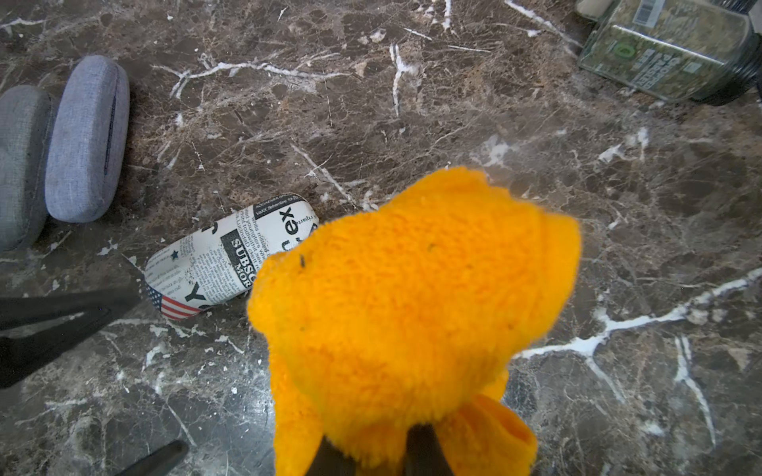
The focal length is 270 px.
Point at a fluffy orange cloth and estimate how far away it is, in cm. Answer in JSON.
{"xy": [395, 313], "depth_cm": 6.5}
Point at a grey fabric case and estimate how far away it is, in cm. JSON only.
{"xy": [88, 139], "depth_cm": 25.0}
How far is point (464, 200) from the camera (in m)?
0.08
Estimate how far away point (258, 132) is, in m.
0.27
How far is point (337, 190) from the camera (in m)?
0.25
